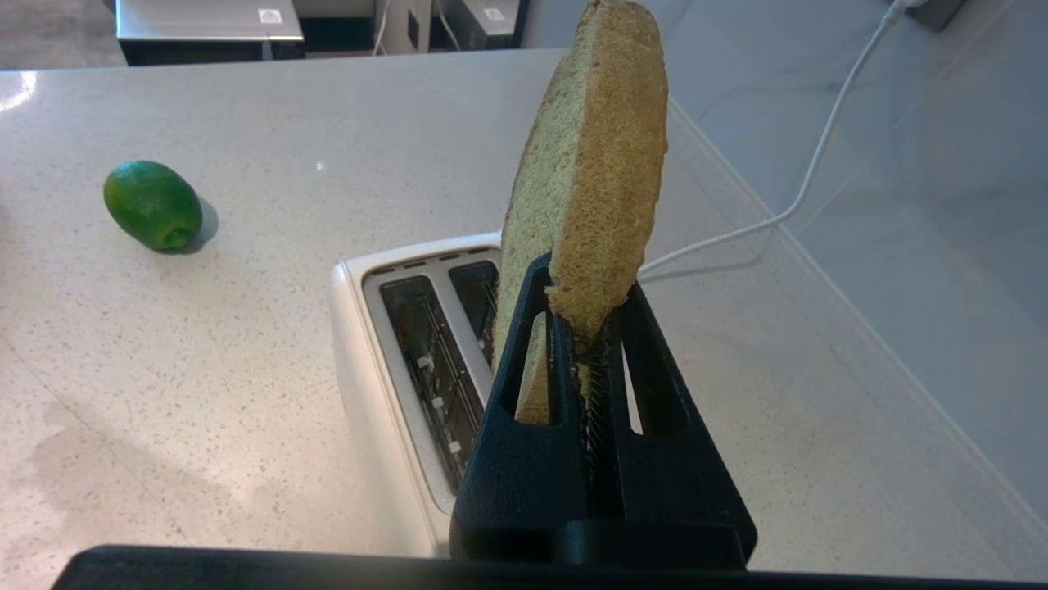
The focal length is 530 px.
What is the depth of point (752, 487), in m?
0.461
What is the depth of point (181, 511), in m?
0.353
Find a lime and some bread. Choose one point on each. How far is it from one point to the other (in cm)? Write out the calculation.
Lime: pixel (153, 203), depth ≈ 42.8 cm
Bread: pixel (585, 171), depth ≈ 8.7 cm
Difference across the image ≈ 32.2 cm
Depth difference = 42.8 - 8.7 = 34.1 cm
Straight-line distance = √(difference across the image² + depth difference²) = √(32.2² + 34.1²) = 46.9 cm
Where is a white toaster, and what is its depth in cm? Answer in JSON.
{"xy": [386, 343], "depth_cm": 28.3}
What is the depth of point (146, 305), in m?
0.432
